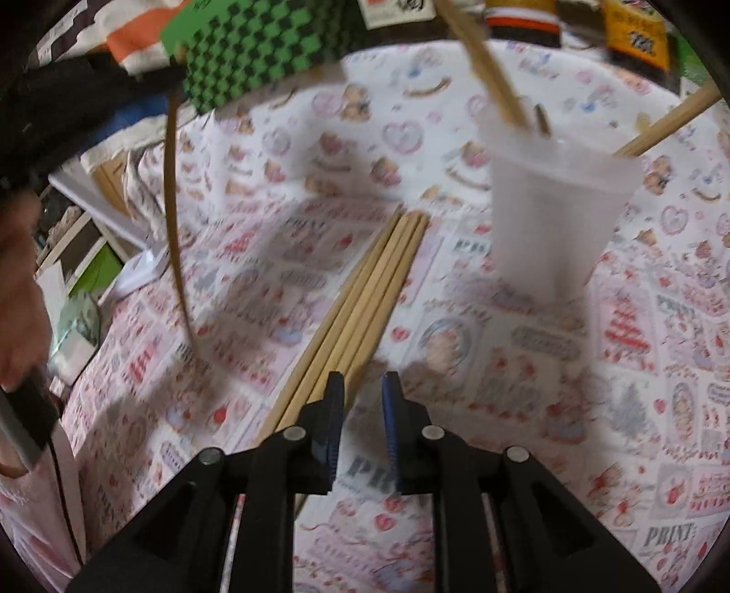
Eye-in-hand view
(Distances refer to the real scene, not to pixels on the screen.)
- d(pixel (466, 231), pixel (243, 427)): 210mm
- pixel (550, 318) distance to camera: 141mm
- dist pixel (298, 529) to pixel (550, 318): 181mm
- pixel (380, 147) depth value: 217mm
- proximity winner pixel (169, 304) vs pixel (209, 211): pixel (169, 304)
- further back: pixel (298, 529) or pixel (466, 231): pixel (466, 231)
